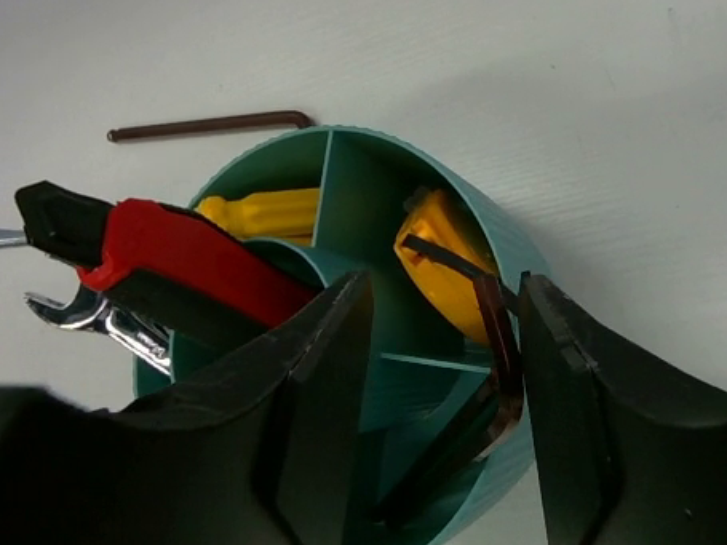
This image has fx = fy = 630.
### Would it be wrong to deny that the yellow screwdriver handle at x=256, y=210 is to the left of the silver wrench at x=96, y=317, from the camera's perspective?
no

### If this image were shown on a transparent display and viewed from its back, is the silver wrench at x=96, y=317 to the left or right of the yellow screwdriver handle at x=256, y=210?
right

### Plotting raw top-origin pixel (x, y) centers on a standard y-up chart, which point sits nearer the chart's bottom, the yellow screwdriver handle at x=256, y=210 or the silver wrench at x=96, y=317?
the yellow screwdriver handle

